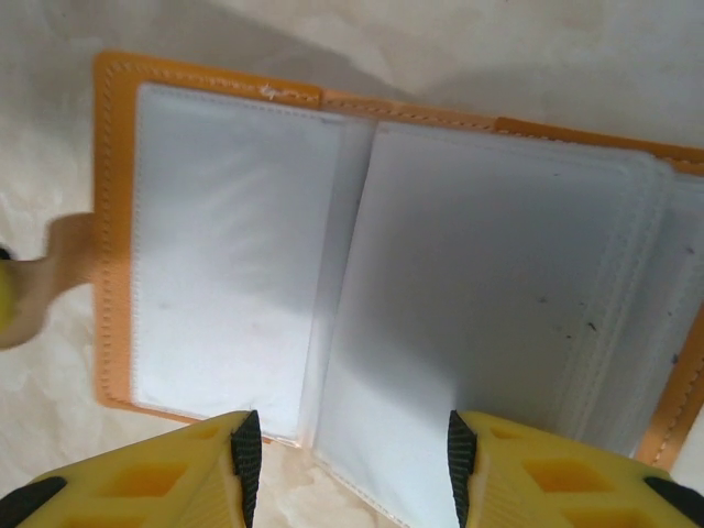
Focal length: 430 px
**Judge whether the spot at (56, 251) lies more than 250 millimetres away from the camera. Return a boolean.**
false

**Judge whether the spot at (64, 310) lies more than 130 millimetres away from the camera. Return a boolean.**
true

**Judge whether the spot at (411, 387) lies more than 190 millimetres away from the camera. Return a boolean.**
false

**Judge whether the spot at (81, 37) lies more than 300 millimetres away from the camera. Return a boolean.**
false

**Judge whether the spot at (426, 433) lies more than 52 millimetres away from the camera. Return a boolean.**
true

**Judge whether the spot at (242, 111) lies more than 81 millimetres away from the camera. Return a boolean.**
true

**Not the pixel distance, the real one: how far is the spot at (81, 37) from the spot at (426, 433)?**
161 millimetres

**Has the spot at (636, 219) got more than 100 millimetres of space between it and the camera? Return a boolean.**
false

